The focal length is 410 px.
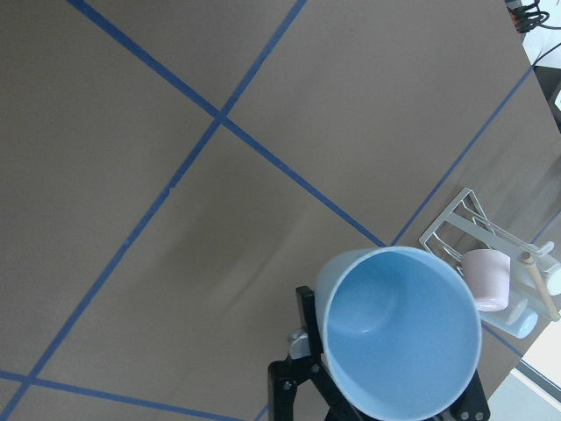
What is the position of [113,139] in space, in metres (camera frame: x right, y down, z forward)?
(-0.178, -0.077, 0.432)

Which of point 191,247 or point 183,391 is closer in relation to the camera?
point 191,247

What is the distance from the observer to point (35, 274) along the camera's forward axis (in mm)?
450

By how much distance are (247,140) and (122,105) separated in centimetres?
15.0

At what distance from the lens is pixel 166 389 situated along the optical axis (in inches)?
23.88

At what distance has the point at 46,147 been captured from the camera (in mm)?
406

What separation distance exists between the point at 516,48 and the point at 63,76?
66.4 cm

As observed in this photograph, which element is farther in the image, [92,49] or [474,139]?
[474,139]

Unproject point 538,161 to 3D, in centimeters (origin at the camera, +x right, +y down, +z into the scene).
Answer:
(52.1, -10.3, 82.3)

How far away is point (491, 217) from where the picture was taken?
826mm

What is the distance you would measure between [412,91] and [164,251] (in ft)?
1.363

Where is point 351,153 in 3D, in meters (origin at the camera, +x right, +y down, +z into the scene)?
(0.101, -0.085, 0.590)

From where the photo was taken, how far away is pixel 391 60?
55.6cm

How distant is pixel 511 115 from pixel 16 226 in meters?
0.770

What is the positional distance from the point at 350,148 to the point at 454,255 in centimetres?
37.2

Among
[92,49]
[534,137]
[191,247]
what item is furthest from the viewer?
[534,137]

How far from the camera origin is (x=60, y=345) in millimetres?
498

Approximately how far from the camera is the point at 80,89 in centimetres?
39.9

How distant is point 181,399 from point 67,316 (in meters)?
0.238

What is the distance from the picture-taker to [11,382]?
1.601 feet

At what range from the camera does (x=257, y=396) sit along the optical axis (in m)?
0.710

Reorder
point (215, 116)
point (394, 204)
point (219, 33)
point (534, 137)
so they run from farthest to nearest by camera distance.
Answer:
point (534, 137), point (394, 204), point (215, 116), point (219, 33)

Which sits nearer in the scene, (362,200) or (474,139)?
(362,200)
